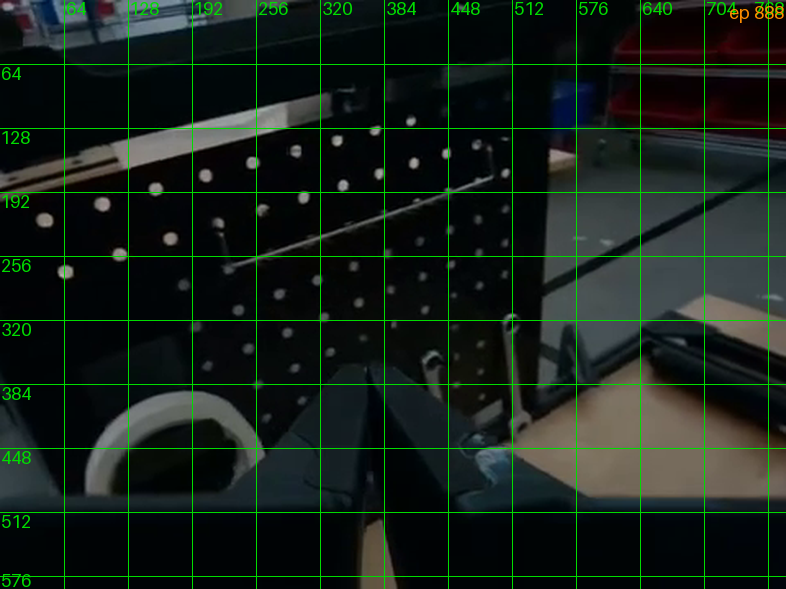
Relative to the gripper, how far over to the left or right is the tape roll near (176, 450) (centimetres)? 8.6 cm left.
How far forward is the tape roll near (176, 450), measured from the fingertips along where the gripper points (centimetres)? Around 14.1 cm.
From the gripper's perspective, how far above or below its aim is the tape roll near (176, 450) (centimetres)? 11.7 cm down.
